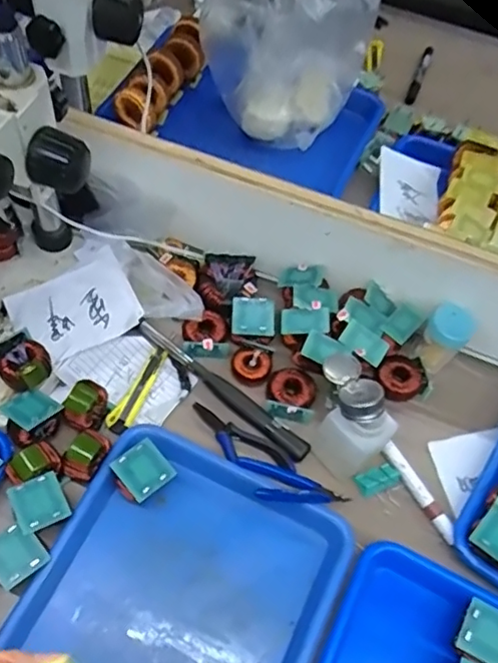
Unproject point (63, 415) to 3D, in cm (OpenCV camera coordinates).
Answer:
(-18.5, 8.4, 55.7)

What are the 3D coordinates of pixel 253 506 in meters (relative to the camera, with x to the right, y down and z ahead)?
(0.004, 0.172, 0.551)

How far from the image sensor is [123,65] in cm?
84.9

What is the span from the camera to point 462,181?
0.78 meters

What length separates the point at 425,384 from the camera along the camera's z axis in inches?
25.53

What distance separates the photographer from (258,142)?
81.8cm

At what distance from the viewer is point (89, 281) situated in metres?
0.63

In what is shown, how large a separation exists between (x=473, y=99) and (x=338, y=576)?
0.80 m

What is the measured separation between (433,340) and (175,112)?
0.47m

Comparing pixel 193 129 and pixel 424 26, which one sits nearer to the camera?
pixel 193 129

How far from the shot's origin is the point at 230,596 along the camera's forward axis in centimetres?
51.2

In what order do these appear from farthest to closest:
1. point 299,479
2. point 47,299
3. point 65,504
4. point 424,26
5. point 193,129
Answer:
point 424,26, point 193,129, point 47,299, point 299,479, point 65,504

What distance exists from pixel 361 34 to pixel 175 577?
2.243 ft

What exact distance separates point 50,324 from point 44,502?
7.90 inches

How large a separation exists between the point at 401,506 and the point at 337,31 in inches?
22.21

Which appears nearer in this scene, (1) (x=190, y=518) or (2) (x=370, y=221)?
(1) (x=190, y=518)

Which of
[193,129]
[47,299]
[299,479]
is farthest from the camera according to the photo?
[193,129]

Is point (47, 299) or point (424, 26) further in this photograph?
point (424, 26)

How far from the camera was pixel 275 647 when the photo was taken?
490 millimetres

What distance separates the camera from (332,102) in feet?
2.64

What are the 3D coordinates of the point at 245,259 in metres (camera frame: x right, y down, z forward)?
(-0.005, -0.080, 0.682)

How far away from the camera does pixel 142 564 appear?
51.8cm

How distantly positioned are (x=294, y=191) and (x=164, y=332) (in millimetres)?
205
